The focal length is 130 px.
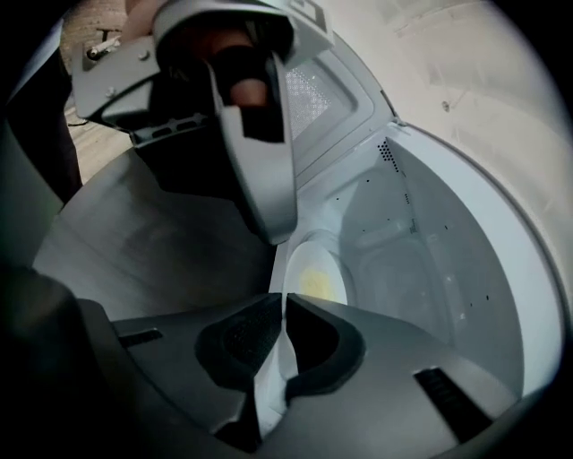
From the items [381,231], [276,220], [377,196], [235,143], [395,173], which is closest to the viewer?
[235,143]

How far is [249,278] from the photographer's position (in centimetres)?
17.5

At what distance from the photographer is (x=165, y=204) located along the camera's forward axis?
13.7cm

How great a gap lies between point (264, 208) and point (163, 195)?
0.150 metres

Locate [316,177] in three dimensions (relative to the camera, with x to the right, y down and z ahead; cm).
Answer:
(5.3, -8.6, 21.6)

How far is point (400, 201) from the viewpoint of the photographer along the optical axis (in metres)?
0.213

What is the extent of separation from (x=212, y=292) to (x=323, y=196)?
0.228 meters

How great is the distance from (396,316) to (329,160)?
12.81 inches

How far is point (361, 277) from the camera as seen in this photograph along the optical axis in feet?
1.009

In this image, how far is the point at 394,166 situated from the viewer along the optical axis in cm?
16.3

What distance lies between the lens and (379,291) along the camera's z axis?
25.9cm

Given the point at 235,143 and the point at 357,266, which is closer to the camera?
the point at 235,143

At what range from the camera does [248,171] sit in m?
0.078

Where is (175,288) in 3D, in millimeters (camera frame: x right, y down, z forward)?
(-116, 63, 113)

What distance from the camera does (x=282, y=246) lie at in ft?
0.646

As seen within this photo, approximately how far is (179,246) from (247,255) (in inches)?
3.51

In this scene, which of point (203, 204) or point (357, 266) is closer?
point (203, 204)

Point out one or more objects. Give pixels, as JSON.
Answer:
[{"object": "plate", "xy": [313, 272]}]
